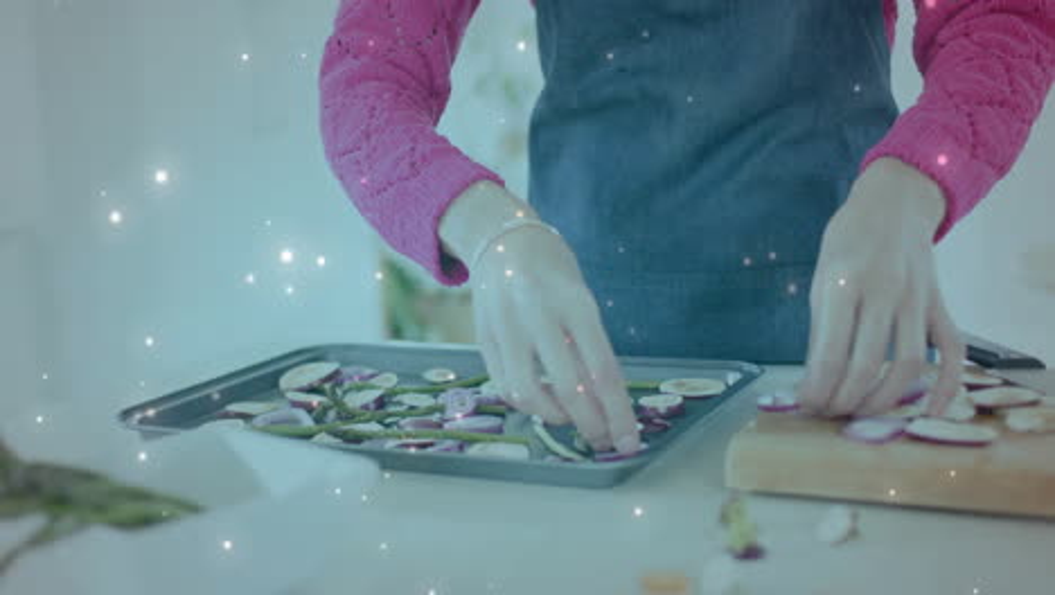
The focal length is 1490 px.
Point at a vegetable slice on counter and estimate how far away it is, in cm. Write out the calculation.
Pixel: (950, 431)
Opposite edges: (905, 429), (997, 436)
Size in the image = √((997 − 905)² + (436 − 429)²) = 92 px
True size ≈ 5.5 cm
Distance = focal length × true size ÷ size in the image = 1490 × 5.5 ÷ 92 = 89.1 cm
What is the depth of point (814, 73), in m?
1.287
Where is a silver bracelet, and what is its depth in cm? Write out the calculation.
Pixel: (503, 233)
Opposite edges: (470, 262), (542, 221)
Size in the image = √((542 − 470)² + (262 − 221)²) = 83 px
True size ≈ 5.5 cm
Distance = focal length × true size ÷ size in the image = 1490 × 5.5 ÷ 83 = 98.7 cm
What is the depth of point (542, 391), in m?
0.949
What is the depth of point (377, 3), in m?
1.213
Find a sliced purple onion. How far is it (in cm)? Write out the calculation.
Pixel: (1004, 397)
Opposite edges: (968, 397), (1040, 397)
Size in the image = 1040 − 968 = 72 px
True size ≈ 4.6 cm
Distance = focal length × true size ÷ size in the image = 1490 × 4.6 ÷ 72 = 95.2 cm
